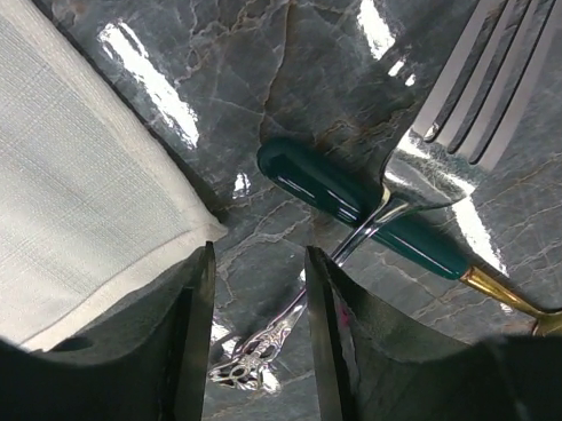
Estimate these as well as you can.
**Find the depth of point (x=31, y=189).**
I'd say 5.9 inches.

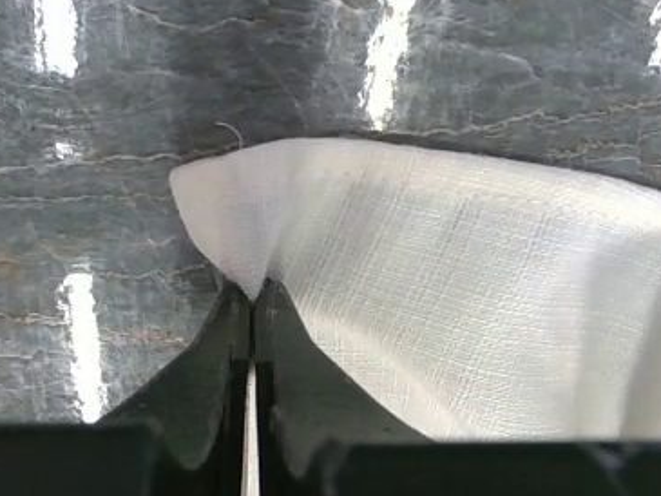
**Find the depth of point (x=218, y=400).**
I'd say 3.4 inches.

